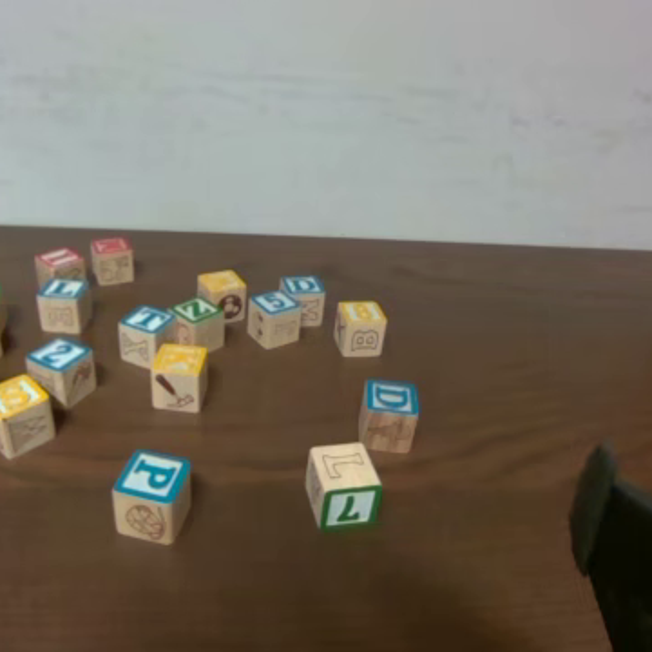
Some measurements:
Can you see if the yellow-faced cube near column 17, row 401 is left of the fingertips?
yep
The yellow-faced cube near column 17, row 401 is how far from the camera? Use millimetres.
It's 321 mm away.
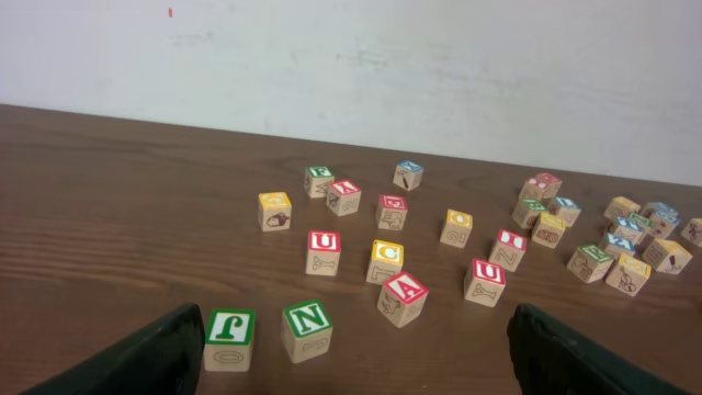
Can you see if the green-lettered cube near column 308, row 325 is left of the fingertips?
yep
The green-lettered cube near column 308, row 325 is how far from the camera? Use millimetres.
It's 257 mm away.
